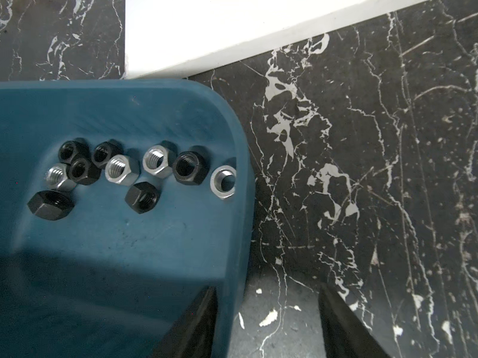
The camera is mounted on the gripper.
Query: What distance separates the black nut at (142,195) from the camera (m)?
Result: about 0.163 m
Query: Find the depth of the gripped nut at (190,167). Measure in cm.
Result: about 16.7 cm
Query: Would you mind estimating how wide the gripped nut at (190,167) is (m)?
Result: about 0.027 m
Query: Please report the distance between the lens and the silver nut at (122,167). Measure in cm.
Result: about 17.8 cm
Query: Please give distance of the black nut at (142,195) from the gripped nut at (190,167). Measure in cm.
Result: about 4.4 cm
